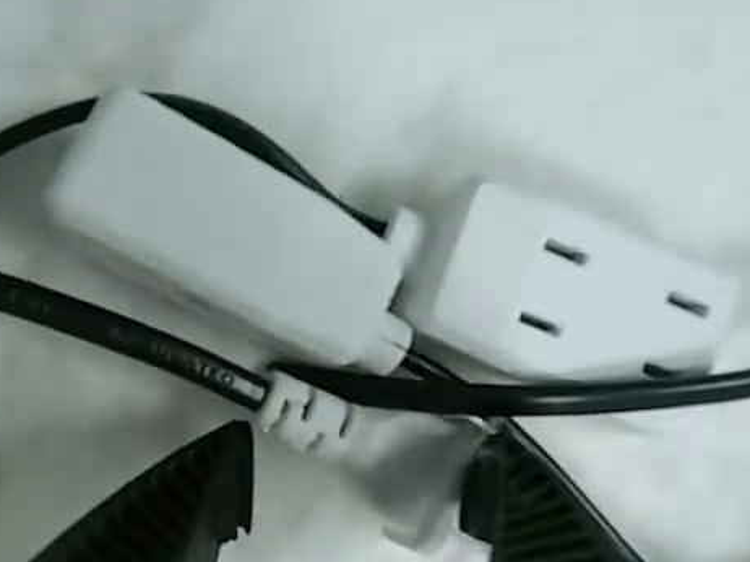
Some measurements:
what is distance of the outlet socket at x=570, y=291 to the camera 115mm.
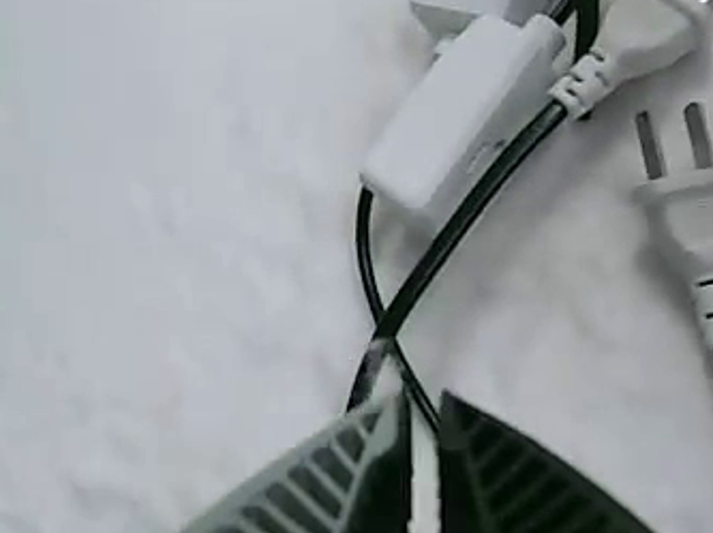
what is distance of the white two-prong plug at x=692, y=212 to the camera 198mm.
